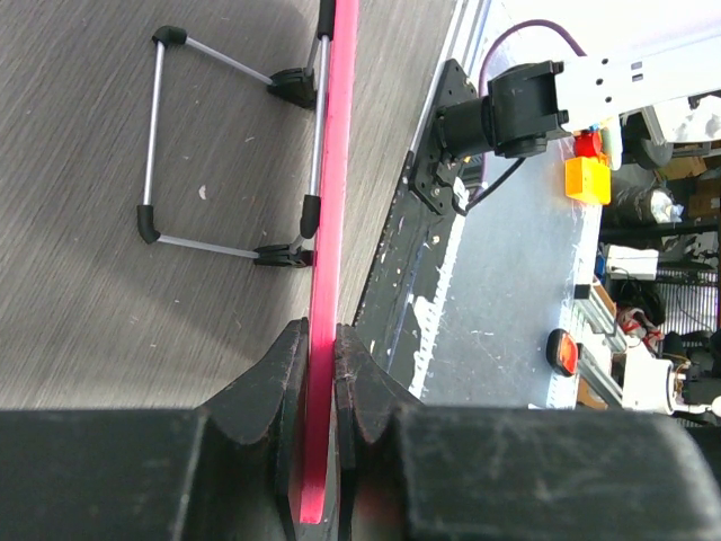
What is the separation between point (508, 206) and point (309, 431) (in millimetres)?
664

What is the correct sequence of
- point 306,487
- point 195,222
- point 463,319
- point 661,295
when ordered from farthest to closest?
point 661,295, point 463,319, point 195,222, point 306,487

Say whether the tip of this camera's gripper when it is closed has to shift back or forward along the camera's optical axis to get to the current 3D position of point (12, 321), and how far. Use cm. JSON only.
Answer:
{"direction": "forward", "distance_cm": 11.1}

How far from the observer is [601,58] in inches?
17.87

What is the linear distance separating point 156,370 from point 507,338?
0.520 meters

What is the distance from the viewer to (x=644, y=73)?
1.428 ft

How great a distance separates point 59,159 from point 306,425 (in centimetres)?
25.9

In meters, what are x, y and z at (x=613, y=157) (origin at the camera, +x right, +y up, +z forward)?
(0.473, 0.213, 0.947)

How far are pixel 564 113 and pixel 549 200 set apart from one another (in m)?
0.392

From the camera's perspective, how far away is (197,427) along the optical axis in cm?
3.9

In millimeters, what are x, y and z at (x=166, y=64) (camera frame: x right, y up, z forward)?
(-138, 146, 335)

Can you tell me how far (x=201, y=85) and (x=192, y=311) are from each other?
16.9 cm

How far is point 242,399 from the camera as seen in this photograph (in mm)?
85

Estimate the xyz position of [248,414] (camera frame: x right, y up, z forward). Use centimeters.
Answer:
(-1.8, -2.3, 7.6)

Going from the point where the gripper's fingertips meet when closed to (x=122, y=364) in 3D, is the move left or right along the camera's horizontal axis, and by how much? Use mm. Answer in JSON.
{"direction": "left", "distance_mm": 141}

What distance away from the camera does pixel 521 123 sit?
0.493 m

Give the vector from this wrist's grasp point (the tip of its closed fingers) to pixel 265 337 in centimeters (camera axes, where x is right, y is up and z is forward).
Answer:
(-6.4, -3.6, 24.2)

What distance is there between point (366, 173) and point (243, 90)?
15.7cm

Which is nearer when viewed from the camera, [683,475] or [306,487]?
[683,475]

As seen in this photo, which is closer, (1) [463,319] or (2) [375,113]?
(2) [375,113]

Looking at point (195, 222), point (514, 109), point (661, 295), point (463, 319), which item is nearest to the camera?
point (195, 222)

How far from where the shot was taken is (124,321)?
306 millimetres

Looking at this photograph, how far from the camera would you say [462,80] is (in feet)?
2.063

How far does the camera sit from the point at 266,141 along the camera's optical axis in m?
0.400

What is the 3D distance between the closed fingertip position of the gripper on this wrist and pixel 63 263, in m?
0.213

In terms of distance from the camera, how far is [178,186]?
1.114 ft
